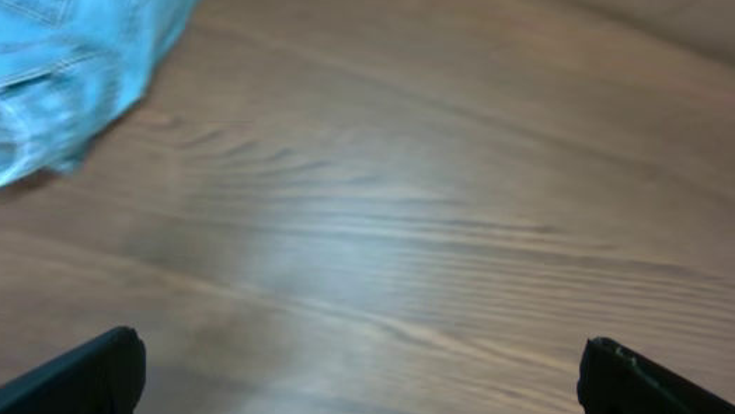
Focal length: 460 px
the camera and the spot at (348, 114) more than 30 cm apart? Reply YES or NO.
YES
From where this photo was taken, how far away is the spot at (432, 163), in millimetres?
Approximately 426 mm
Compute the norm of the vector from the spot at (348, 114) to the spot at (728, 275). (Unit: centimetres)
Approximately 44.8 cm
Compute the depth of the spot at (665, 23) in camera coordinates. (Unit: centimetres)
Approximately 50.4 cm
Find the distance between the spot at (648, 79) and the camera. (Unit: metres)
Approximately 0.505 m
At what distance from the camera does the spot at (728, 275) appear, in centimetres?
Approximately 49.5 cm
